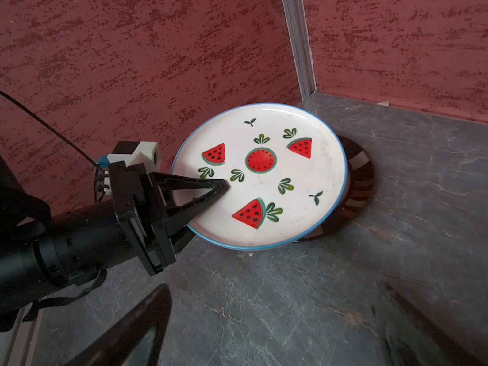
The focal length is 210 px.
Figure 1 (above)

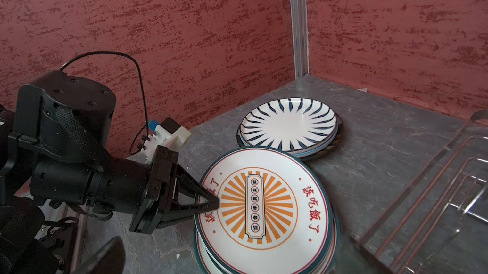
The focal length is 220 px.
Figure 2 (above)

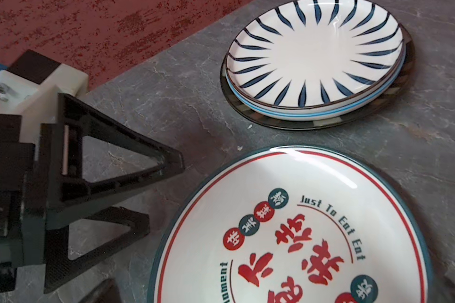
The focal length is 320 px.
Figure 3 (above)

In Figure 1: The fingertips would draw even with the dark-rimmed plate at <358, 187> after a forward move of 7.6in.
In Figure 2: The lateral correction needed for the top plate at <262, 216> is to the right.
